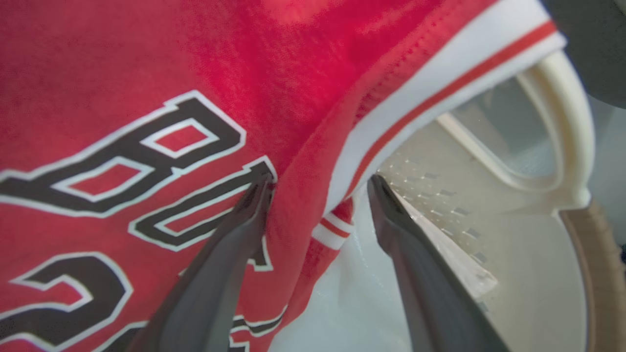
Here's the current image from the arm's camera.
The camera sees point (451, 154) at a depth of 10.5 cm.
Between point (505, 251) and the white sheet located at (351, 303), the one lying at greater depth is the white sheet located at (351, 303).
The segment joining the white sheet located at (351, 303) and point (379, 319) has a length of 1.9 cm.
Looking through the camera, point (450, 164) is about 10.8 cm away.
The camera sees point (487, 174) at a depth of 10.1 cm.
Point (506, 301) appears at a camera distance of 10.9 cm.
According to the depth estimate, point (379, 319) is 14.6 cm from the camera.
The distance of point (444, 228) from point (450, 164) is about 4.1 cm.
